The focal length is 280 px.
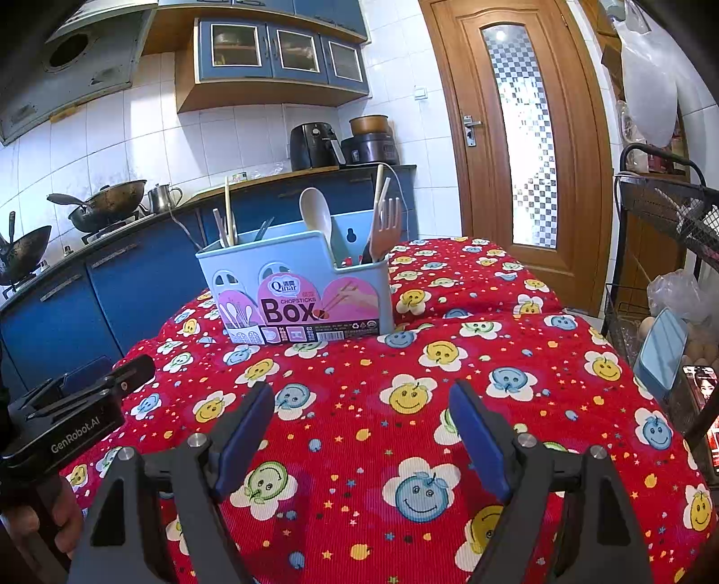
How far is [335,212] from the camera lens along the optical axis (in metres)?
1.106

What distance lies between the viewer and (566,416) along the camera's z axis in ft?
0.416

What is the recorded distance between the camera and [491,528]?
85 mm

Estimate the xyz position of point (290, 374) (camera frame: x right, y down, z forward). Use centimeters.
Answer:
(-5.9, 5.2, 22.2)

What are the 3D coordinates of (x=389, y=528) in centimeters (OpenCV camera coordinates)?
(1.4, 10.1, 9.8)

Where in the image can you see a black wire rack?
[663,199]

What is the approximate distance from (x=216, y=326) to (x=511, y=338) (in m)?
0.361

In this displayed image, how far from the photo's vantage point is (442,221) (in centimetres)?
152.3

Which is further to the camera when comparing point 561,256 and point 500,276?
point 561,256

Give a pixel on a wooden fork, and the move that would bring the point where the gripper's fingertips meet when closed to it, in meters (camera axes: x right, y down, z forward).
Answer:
[388, 227], offset (0.020, -0.100, 0.070)

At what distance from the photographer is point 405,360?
8.48 inches

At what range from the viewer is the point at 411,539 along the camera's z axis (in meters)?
0.091

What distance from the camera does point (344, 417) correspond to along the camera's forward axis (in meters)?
0.172

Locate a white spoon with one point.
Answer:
[317,211]

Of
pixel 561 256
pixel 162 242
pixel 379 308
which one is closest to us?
pixel 379 308

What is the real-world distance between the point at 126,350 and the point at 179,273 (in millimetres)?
284

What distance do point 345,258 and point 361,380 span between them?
13.8cm

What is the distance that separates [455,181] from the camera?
4.440 feet

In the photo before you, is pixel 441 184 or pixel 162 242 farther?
pixel 441 184

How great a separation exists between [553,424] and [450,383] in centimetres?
7.9
